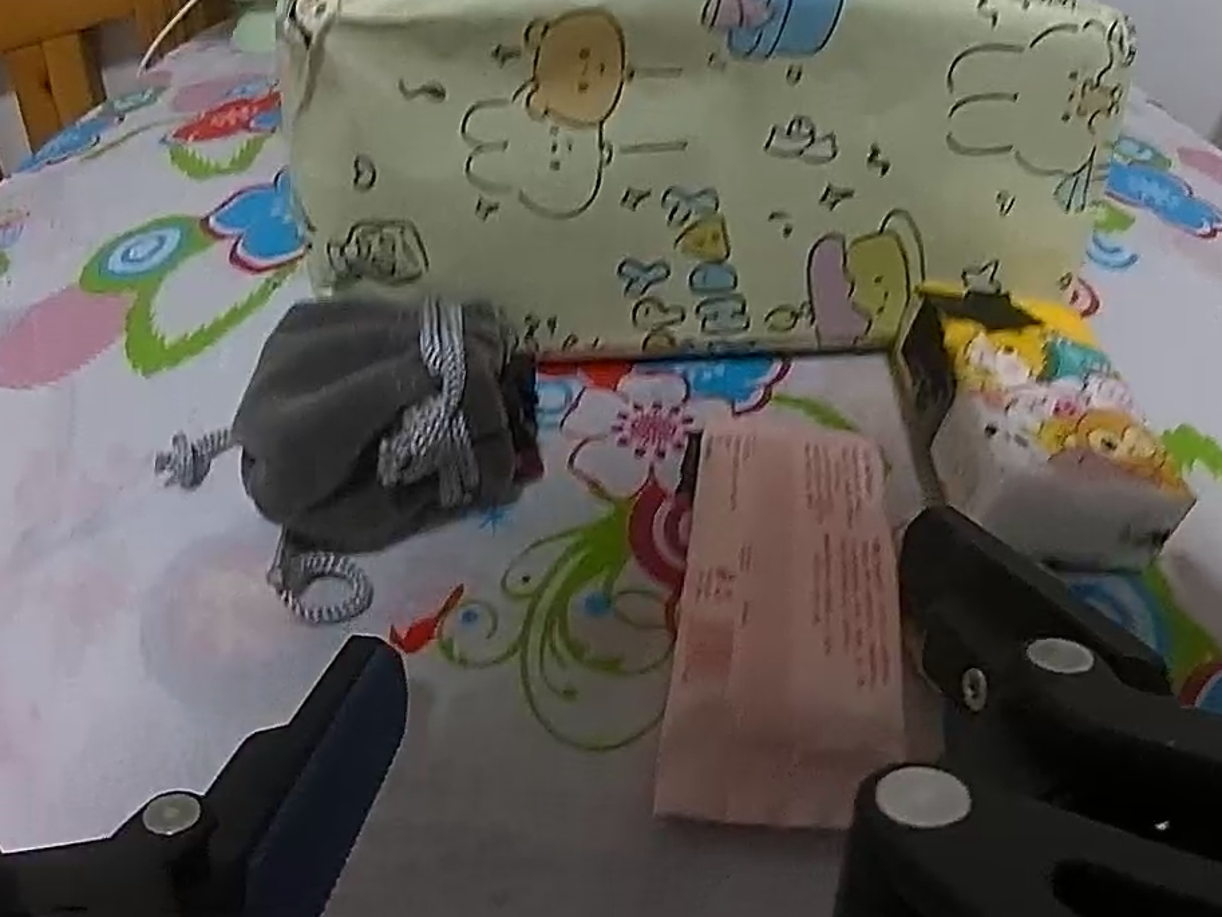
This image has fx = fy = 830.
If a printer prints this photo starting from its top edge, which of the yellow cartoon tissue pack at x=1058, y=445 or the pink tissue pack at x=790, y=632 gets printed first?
the yellow cartoon tissue pack
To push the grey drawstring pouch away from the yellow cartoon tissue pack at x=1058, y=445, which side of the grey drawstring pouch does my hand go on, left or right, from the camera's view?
right
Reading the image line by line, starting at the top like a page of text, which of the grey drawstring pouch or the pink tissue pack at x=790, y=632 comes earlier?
the grey drawstring pouch
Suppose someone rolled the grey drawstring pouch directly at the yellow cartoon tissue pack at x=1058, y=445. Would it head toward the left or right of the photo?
right
